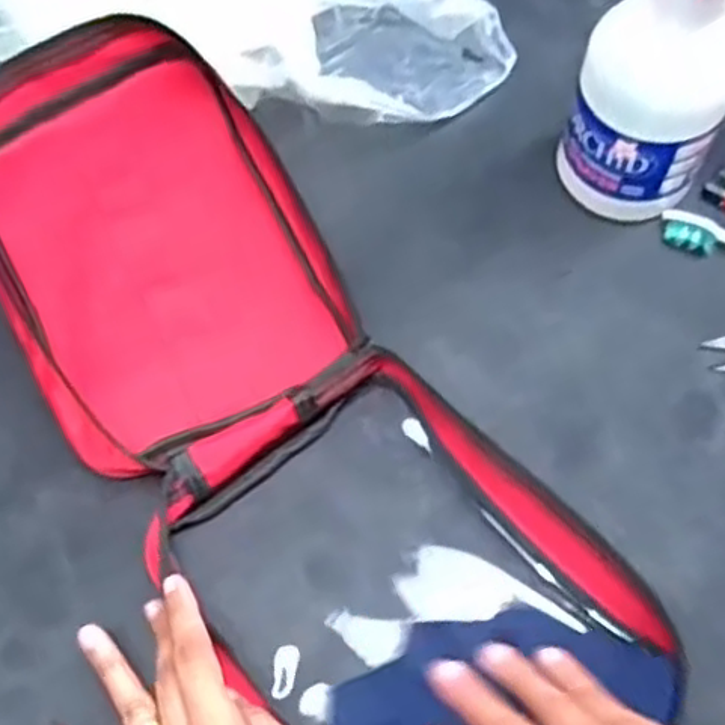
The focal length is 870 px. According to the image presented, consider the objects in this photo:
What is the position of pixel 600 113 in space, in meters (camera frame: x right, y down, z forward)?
(0.123, -0.124, 0.484)

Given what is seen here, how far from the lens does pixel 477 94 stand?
57.5 centimetres

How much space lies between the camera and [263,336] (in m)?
0.49

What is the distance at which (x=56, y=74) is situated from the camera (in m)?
0.54

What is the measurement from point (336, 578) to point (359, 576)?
11 mm

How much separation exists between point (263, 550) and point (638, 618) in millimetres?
186

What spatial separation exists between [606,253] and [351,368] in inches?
6.88

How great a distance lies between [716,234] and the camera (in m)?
0.52

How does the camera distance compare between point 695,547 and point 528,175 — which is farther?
point 528,175

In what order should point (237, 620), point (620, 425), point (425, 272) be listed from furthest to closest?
point (425, 272) > point (620, 425) > point (237, 620)

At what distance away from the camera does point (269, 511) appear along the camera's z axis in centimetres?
43.9

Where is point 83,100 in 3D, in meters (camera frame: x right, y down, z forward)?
(-0.163, -0.147, 0.536)

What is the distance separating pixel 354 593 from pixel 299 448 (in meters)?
0.08

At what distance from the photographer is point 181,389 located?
1.567ft

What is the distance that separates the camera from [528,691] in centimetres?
37.7

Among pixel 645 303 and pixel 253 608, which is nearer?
pixel 253 608

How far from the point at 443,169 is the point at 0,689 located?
1.235ft

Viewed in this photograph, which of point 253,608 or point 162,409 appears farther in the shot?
point 162,409

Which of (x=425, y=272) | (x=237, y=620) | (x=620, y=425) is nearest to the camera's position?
(x=237, y=620)

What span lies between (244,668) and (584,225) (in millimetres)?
317

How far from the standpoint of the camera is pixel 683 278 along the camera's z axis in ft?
1.68

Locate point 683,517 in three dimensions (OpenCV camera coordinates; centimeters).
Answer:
(16.2, 8.0, 43.4)

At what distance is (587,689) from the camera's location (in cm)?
37.0
